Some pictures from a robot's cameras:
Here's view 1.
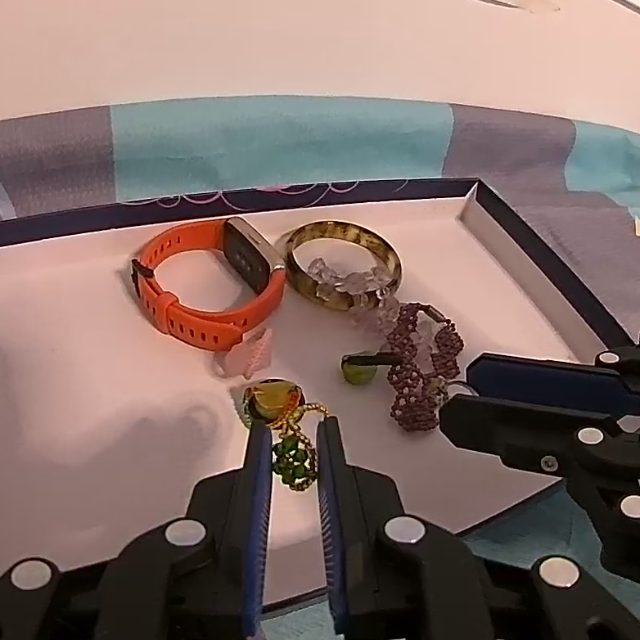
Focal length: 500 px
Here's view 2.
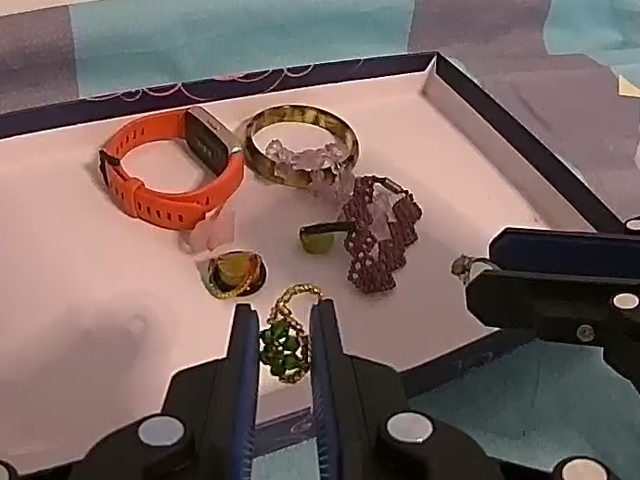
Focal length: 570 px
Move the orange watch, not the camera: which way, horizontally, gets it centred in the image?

Right.

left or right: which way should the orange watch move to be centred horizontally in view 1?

Right.

